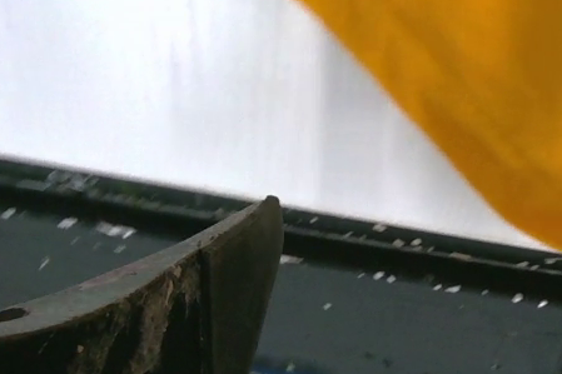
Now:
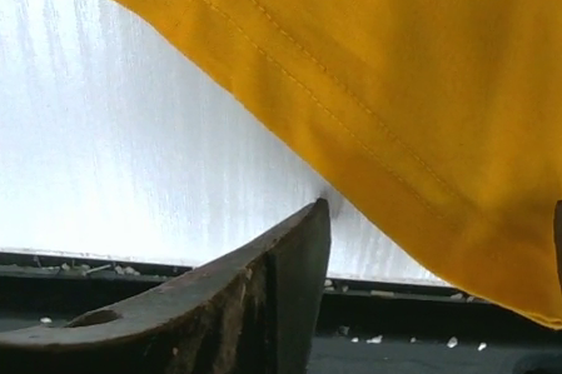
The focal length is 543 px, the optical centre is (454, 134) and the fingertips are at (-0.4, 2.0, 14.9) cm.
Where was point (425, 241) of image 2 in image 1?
[503, 197]
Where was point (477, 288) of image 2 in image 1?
[540, 244]
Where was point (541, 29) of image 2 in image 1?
out of view
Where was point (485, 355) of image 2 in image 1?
[544, 313]
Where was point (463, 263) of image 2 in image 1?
[532, 218]
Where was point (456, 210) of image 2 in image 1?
[526, 175]
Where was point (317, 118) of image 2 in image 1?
[426, 90]
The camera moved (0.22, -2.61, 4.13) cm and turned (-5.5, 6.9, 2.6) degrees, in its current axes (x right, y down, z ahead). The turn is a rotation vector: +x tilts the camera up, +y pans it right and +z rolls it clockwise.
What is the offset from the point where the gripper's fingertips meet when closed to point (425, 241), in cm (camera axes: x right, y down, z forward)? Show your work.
In image 1: (503, 197)
Lens distortion: small
With the camera's turn undone = (503, 197) rotated by (5.5, -6.9, -2.6) degrees = (439, 144)
Shift in y = 144 - 241 = -97 px
Pixels from centre = 144 - 134 = 10 px
Depth = (focal length * move down - pixels from centre * move ahead) / shift = (543 * (-2.61) - 10 * 4.13) / (-97) = (-1417.23 - 41.3) / (-97) = -1458.53 / (-97) = 15.0 cm
Right of the camera = (x - centre x) * depth / focal length = (425 - 454) * 15.0 / 543 = -0.8 cm
Down from the camera = (y - centre y) * depth / focal length = (241 - 134) * 15.0 / 543 = 3.0 cm
Offset = (right, down, depth) - fingertips = (-0.8, 3.0, 15.0) - (-0.4, 2.0, 14.9) = (-0.4, 1.0, 0.1) cm
Would the fingertips close on that exact spot? yes
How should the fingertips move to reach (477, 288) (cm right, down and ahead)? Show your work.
In image 1: (540, 244)
Lens distortion: small
With the camera's turn undone = (540, 244) rotated by (5.5, -6.9, -2.6) degrees = (477, 187)
Shift in y = 187 - 288 = -101 px
Pixels from centre = 187 - 134 = 53 px
Depth = (focal length * move down - pixels from centre * move ahead) / shift = (543 * (-2.61) - 53 * 4.13) / (-101) = (-1417.23 - 218.89) / (-101) = -1636.12 / (-101) = 16.2 cm
Right of the camera = (x - centre x) * depth / focal length = (477 - 454) * 16.2 / 543 = 0.7 cm
Down from the camera = (y - centre y) * depth / focal length = (288 - 134) * 16.2 / 543 = 4.6 cm
Offset = (right, down, depth) - fingertips = (0.7, 4.6, 16.2) - (-0.4, 2.0, 14.9) = (1.1, 2.6, 1.3) cm
Would the fingertips close on that exact spot? no
